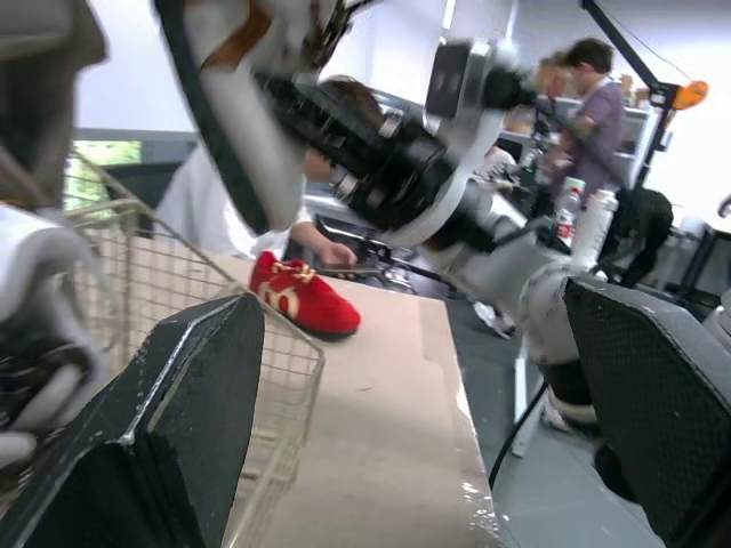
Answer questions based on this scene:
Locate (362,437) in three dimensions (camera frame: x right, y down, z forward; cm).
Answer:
(-0.4, 13.3, 36.8)

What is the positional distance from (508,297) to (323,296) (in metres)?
0.279

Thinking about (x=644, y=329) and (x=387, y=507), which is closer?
(x=644, y=329)

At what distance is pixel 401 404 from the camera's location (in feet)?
1.374

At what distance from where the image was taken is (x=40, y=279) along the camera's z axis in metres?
0.129

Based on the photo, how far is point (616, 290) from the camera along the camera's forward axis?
87 mm

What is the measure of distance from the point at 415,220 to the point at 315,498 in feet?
0.641

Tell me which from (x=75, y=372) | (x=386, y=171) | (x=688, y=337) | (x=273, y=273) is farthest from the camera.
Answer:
(x=273, y=273)

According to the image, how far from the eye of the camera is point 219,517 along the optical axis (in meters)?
0.073

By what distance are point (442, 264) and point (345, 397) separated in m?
0.165

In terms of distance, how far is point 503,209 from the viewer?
0.308m

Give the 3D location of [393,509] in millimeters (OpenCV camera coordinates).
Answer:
(17, 160, 306)

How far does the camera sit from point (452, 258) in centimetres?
32.0

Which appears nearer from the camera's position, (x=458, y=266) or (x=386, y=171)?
(x=386, y=171)

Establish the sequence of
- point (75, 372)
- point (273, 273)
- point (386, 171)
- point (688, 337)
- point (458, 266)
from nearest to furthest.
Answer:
point (688, 337), point (75, 372), point (386, 171), point (458, 266), point (273, 273)

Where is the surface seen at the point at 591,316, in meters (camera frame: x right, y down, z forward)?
(0.045, 0.009, 0.091)

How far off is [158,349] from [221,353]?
0.012 meters

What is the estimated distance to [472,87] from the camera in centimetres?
23.9

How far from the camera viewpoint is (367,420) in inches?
15.23

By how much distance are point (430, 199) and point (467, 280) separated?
96mm

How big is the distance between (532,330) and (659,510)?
24.0 centimetres

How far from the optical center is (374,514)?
29.9 centimetres

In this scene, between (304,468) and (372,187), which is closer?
(372,187)
